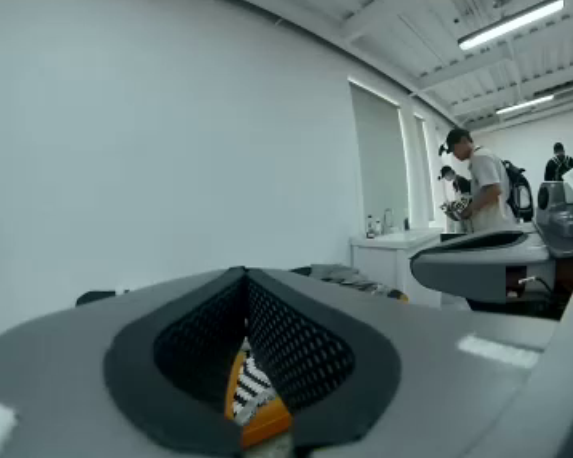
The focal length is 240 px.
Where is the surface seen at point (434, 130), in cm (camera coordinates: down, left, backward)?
(-168.2, -288.6, -406.6)

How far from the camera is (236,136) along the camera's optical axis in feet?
4.700

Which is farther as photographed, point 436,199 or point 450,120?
point 450,120

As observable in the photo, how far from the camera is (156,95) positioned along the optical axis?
107.9 centimetres

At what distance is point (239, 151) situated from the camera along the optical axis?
145.3 centimetres

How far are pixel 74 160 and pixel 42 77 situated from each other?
493 millimetres

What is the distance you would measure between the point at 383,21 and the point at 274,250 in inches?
87.16

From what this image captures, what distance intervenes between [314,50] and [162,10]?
1486 millimetres

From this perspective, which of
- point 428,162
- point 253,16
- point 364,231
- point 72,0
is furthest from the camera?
point 428,162

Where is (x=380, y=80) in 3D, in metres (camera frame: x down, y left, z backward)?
(-1.878, -1.329, -2.755)

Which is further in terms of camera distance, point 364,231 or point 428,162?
point 428,162

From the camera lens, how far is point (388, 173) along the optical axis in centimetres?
300.8

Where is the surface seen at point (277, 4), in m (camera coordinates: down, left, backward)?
(-1.762, 0.008, -1.381)

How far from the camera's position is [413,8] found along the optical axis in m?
1.627

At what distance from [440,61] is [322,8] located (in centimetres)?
211.0

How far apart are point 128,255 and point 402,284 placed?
1832mm

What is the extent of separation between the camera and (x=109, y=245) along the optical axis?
1015 millimetres

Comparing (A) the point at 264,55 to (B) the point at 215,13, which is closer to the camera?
(B) the point at 215,13

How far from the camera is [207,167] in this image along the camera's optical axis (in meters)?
1.320

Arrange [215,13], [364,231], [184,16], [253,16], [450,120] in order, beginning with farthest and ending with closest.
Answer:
1. [450,120]
2. [364,231]
3. [253,16]
4. [215,13]
5. [184,16]

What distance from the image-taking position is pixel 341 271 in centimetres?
181.6

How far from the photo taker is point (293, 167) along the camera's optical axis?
174.6 centimetres

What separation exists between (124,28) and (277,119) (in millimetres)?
1224
